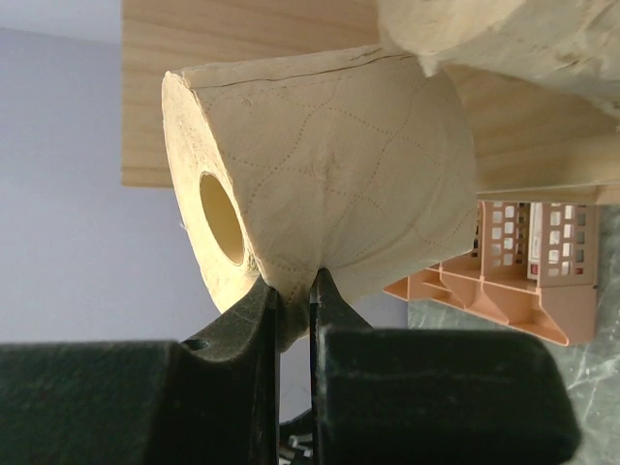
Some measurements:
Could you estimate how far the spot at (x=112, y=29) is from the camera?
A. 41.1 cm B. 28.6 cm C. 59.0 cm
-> C
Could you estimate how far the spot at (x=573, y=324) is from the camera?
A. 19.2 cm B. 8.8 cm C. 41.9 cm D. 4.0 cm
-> C
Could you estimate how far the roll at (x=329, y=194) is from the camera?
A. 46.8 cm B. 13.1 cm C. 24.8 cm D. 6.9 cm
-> B
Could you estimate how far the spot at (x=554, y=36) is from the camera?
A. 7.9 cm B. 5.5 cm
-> A
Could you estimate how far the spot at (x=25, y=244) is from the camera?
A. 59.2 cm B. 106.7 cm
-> A
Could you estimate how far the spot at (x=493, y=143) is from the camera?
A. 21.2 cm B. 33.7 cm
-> A
